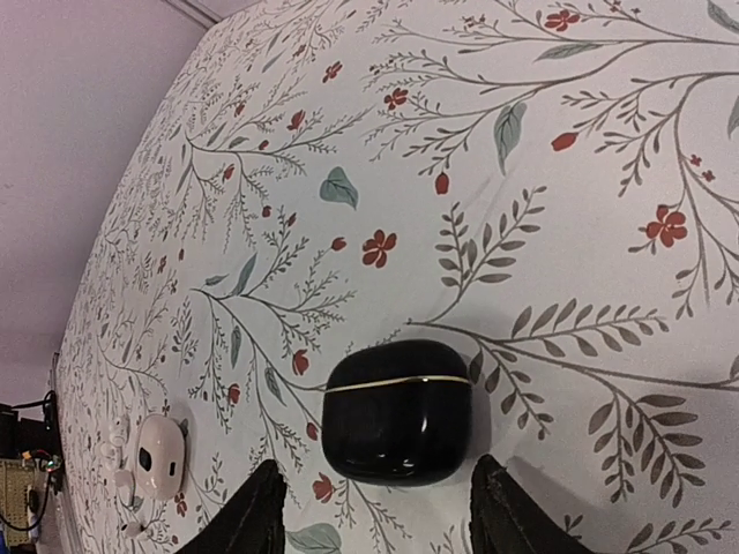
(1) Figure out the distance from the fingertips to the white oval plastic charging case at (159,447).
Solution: 165 mm
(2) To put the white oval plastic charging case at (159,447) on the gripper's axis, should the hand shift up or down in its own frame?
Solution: down
